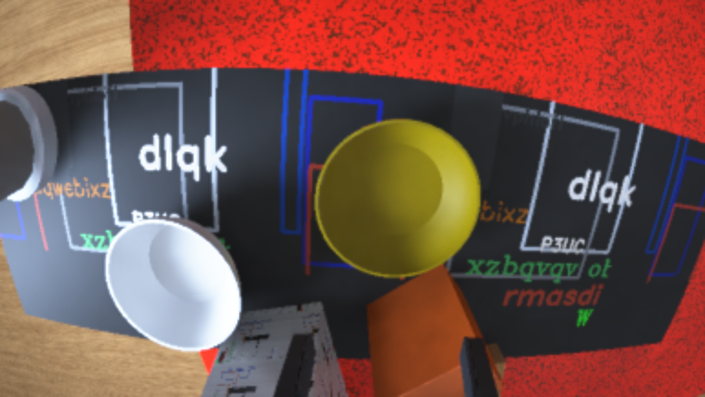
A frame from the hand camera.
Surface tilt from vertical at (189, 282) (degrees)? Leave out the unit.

90

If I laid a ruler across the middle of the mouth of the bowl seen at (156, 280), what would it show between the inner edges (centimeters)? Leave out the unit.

9.7

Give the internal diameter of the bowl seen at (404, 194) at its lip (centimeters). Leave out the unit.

9.7

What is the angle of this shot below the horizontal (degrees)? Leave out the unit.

71

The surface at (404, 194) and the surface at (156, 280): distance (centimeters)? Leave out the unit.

19.7

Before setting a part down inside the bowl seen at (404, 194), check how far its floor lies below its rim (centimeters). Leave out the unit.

2.5

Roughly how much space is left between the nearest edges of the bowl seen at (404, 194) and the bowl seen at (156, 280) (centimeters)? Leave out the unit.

6.0

